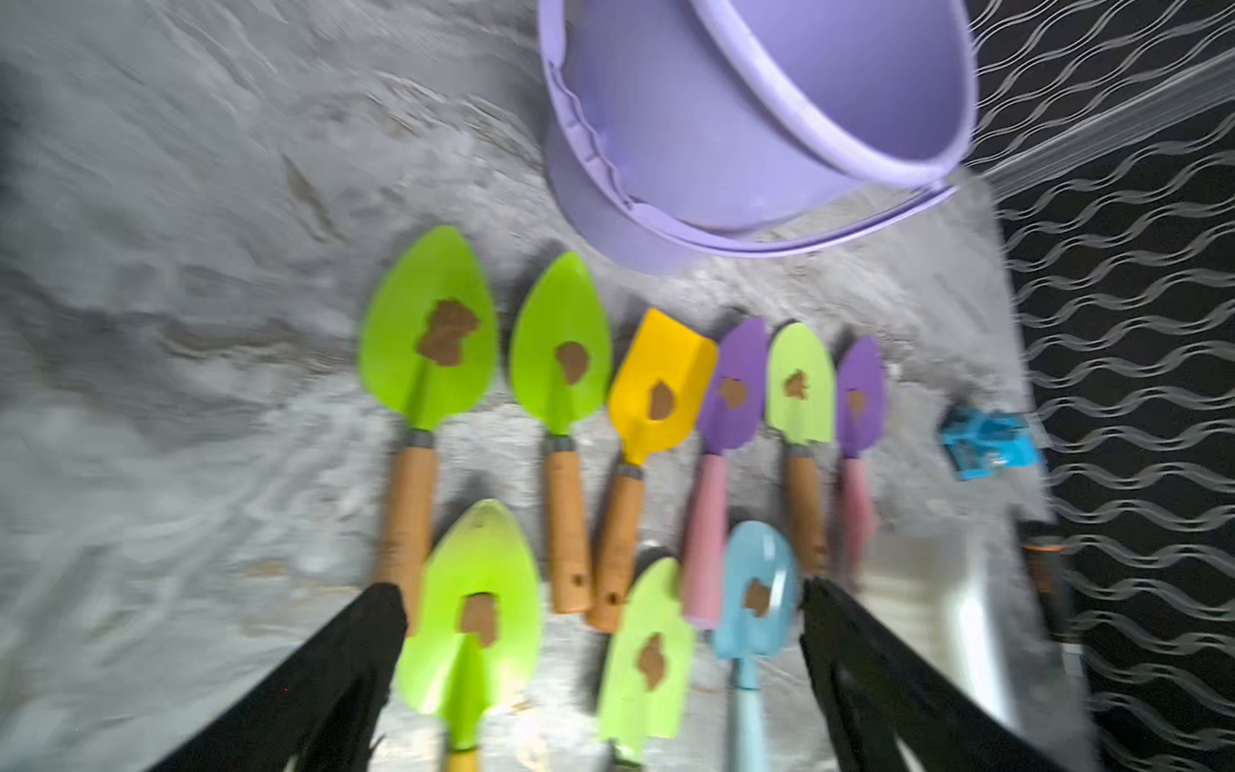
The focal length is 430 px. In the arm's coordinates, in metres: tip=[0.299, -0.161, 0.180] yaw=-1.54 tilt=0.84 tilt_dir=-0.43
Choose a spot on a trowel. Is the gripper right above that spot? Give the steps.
Trowel: pixel (548, 320)
Spot straight below the gripper: (479, 539)
Gap right in the picture ≈ 0.035 m
Gap up in the picture ≈ 0.122 m
Picture right, in the arm's axes = (cos(yaw), sin(yaw)) = (cos(-1.54), sin(-1.54)) = (0.031, -1.000)
Picture up, in the arm's axes = (-sin(yaw), cos(yaw)) = (1.000, 0.031)
Move = gap right * picture right + gap up * picture up = 0.035 * (0.031, -1.000) + 0.122 * (1.000, 0.031) = (0.123, -0.031) m
Goal = tip + move = (0.299, -0.161) + (0.123, -0.031) = (0.422, -0.192) m
Distance to move = sqrt(0.123^2 + (-0.031)^2) = 0.127 m
Lined up (within 0.02 m)? 0.127 >= 0.02, so no
